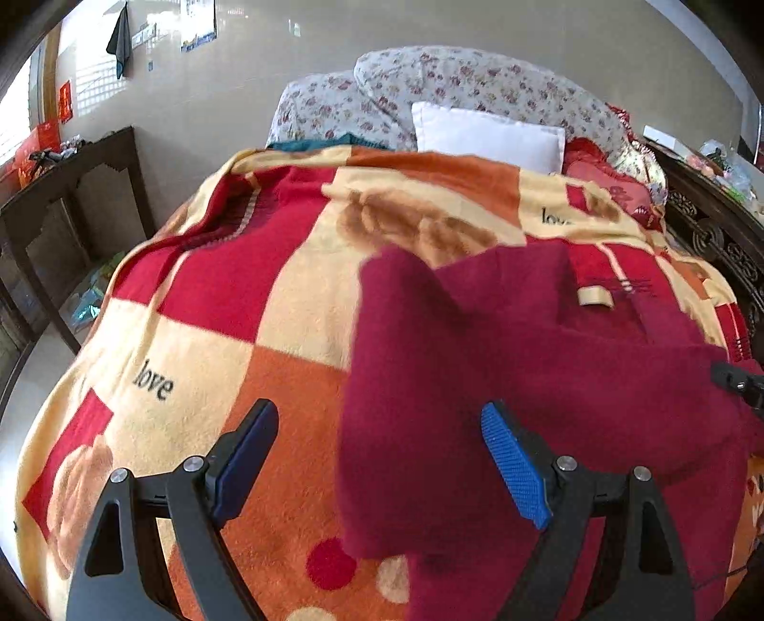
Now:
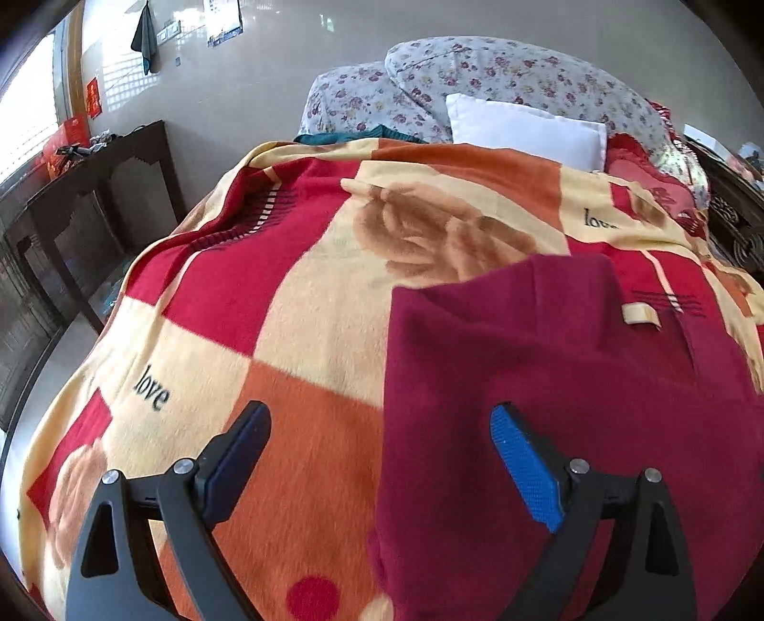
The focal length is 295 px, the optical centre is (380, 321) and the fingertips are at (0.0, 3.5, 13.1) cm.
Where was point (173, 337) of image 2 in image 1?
[170, 332]
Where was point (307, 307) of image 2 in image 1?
[303, 296]
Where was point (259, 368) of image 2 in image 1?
[262, 352]
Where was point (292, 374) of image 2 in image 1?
[294, 355]
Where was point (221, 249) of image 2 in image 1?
[211, 249]
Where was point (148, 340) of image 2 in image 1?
[144, 336]
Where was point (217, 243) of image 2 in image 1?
[205, 244]
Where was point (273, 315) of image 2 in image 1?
[272, 304]
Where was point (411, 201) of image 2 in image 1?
[387, 204]
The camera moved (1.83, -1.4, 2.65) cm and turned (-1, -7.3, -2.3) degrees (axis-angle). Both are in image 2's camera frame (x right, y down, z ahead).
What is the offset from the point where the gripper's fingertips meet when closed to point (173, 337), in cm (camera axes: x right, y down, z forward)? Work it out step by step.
Match in image 1: (170, 332)
Lens distortion: large, but it mostly cancels out here
Corrected for the turn = (170, 332) rotated by (1, 7.3, 2.3) degrees = (222, 319)
Shift in x = 222 − 173 = 49 px
Pixels from centre = 222 − 380 = -158 px
Depth = (focal length × move right − pixels from centre × move ahead) / shift = (295 × 1.83 − (-158) × 2.65) / 49 = (539.85 − (-418.7)) / 49 = 958.55 / 49 = 19.6 cm
Right of the camera ≈ -16.9 cm
Down from the camera ≈ 1.3 cm
From the fingertips = (right, down, depth) − fingertips = (-16.9, 1.3, 19.6) − (0.0, 3.5, 13.1) = (-16.9, -2.2, 6.5) cm
Between the fingers? no
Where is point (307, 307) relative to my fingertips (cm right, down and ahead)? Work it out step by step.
Match in image 1: (303, 296)
Lens distortion: small
Corrected for the turn = (303, 296) rotated by (1, 7.3, 2.3) degrees = (343, 289)
Shift in x = 343 − 307 = 36 px
Pixels from centre = 343 − 380 = -37 px
Depth = (focal length × move right − pixels from centre × move ahead) / shift = (295 × 1.83 − (-37) × 2.65) / 36 = (539.85 − (-98.05)) / 36 = 637.9 / 36 = 17.7 cm
Right of the camera = (x − centre x) × depth / focal length = (307 − 380) × 17.7 / 295 = -4.4 cm
Down from the camera = (y − centre y) × depth / focal length = (307 − 321) × 17.7 / 295 = -0.8 cm
From the fingertips = (right, down, depth) − fingertips = (-4.4, -0.8, 17.7) − (0.0, 3.5, 13.1) = (-4.4, -4.3, 4.6) cm
Between the fingers? no
